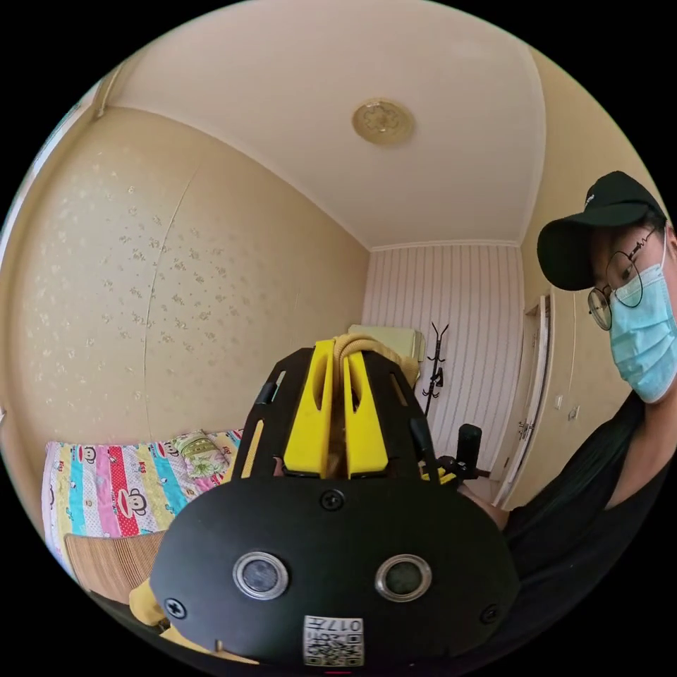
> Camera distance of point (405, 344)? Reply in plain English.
Approximately 2.75 m.
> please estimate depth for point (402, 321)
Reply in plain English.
Point (402, 321) sits about 3.10 m away.
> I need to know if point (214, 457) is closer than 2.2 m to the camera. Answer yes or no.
Yes
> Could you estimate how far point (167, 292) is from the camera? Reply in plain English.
Close to 1.17 m.
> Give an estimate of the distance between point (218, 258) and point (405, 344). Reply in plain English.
Around 2.50 m.
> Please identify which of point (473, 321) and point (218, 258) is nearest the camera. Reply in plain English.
Point (218, 258) is the nearer one.
